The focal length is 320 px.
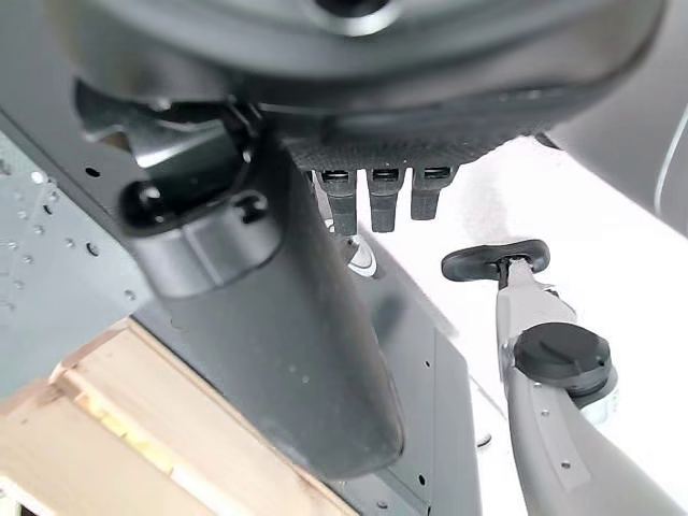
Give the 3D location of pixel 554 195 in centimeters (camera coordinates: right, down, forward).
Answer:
(37.4, -12.6, 57.0)

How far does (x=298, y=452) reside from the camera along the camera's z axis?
77 mm

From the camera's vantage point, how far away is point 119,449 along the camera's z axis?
268mm

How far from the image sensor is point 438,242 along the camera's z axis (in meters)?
0.647

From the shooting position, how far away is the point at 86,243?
11.14 inches

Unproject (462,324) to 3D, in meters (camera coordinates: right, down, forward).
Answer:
(0.262, 0.124, 0.701)

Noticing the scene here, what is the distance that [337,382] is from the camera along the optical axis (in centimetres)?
7.0

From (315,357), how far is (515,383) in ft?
1.204

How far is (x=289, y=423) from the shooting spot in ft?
0.234

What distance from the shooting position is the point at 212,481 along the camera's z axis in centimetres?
29.8

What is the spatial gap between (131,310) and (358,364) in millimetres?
282

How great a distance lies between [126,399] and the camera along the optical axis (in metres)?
0.289

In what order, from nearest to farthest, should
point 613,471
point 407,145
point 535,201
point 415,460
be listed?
1. point 407,145
2. point 613,471
3. point 415,460
4. point 535,201

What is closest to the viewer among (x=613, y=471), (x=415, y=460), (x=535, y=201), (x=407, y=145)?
(x=407, y=145)

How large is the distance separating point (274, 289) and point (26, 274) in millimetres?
361

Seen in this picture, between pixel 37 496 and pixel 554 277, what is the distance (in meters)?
0.760

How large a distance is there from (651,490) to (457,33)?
1.193 feet

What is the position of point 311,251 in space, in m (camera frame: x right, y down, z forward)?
(-0.006, -0.003, 0.061)

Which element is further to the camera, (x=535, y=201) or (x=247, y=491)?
(x=535, y=201)

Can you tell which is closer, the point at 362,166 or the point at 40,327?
the point at 362,166

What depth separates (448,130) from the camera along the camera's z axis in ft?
0.204

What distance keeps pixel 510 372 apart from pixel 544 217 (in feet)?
1.143

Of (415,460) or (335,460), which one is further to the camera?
(415,460)
